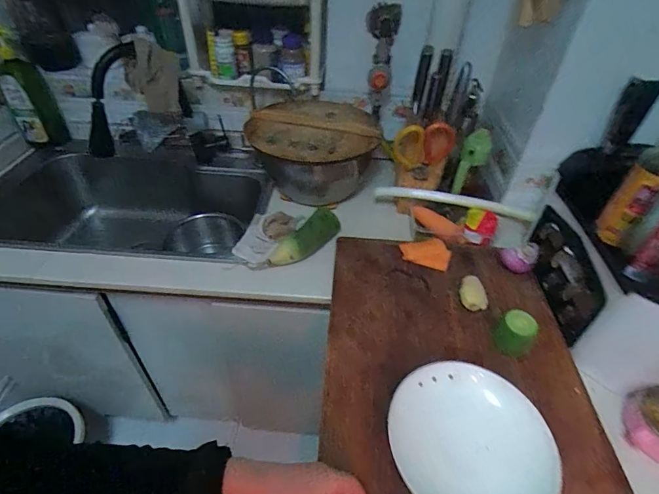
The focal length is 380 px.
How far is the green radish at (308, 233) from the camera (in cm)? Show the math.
Edge pixels: (271, 266), (333, 212)
Actual size ≈ 16.6 cm
Size in pixels = sqrt((333 - 271)^2 + (266 - 212)^2) = 82 px
Depth = focal length * actual size / size in pixels = 380 * 16.6 / 82 = 76.9 cm
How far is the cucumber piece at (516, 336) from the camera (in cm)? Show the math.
Edge pixels: (526, 311), (504, 354)
Actual size ≈ 7.4 cm
Size in pixels = sqrt((526 - 504)^2 + (354 - 311)^2) = 48 px
Depth = focal length * actual size / size in pixels = 380 * 7.4 / 48 = 58.6 cm
